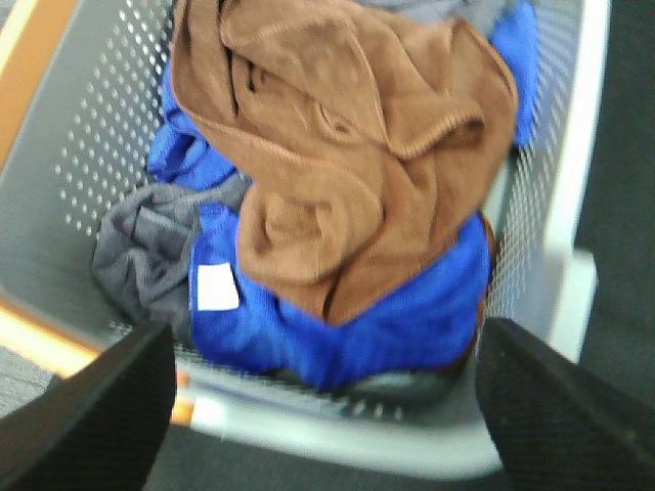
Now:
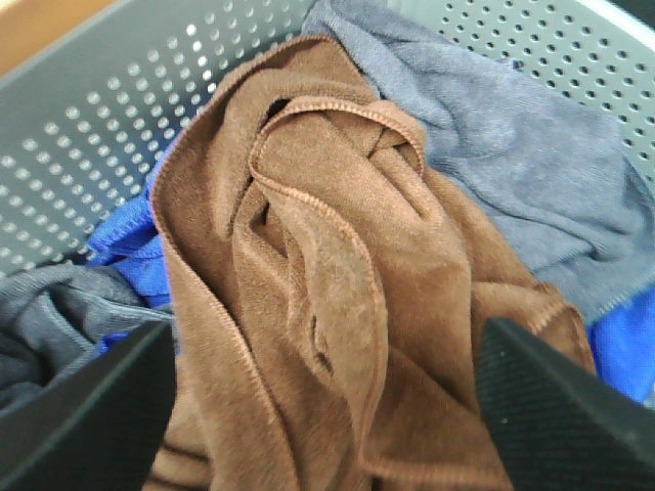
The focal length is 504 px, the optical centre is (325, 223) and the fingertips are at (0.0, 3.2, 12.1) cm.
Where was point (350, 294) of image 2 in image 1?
[332, 62]
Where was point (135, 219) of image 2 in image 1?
[170, 139]
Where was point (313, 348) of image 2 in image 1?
[329, 126]
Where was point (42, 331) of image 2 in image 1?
[154, 235]
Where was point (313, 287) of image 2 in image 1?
[309, 83]
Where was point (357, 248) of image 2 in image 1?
[322, 23]
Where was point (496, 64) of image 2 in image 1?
out of view
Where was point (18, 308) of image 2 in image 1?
[131, 224]
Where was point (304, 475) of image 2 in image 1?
[365, 180]
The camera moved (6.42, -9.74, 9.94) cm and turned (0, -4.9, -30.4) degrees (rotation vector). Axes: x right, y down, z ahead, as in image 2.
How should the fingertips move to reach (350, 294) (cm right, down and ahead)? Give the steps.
Match in image 1: (332, 62)
Lens distortion: small
Without the rotation = (332, 62) rotated by (0, 4.9, 30.4) degrees = (455, 97)
Disparity in y = 97 - 294 = -197 px
Pixels from centre = 97 - 223 = -126 px
Depth = (focal length × move down - pixels from centre × move ahead) / disparity = (504 × (-9.74) - (-126) × 9.94) / (-197) = (-4908.96 - (-1252.44)) / (-197) = -3656.52 / (-197) = 18.6 cm
Right of the camera = (x - centre x) × depth / focal length = (350 - 325) × 18.6 / 504 = 0.9 cm
Down from the camera = (y - centre y) × depth / focal length = (294 - 223) × 18.6 / 504 = 2.6 cm
Offset = (right, down, depth) - fingertips = (0.9, 2.6, 18.6) - (0.0, 3.2, 12.1) = (0.9, -0.6, 6.5) cm
Is that point where the fingertips would close? no
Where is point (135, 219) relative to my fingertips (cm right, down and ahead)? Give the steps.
Match in image 1: (170, 139)
Lens distortion: small
Without the rotation = (170, 139) rotated by (0, 4.9, 30.4) degrees = (276, 86)
Disparity in x = 276 - 135 = 141 px
Pixels from centre = 276 - 325 = -49 px
Depth = (focal length × move right - pixels from centre × move ahead) / disparity = (504 × 6.42 - (-49) × 9.94) / 141 = (3235.68 - (-487.06)) / 141 = 3722.74 / 141 = 26.4 cm
Right of the camera = (x - centre x) × depth / focal length = (135 - 325) × 26.4 / 504 = -10.0 cm
Down from the camera = (y - centre y) × depth / focal length = (219 - 223) × 26.4 / 504 = -0.2 cm
Offset = (right, down, depth) - fingertips = (-10.0, -0.2, 26.4) - (0.0, 3.2, 12.1) = (-10.0, -3.4, 14.3) cm
Is that point where the fingertips would close? no
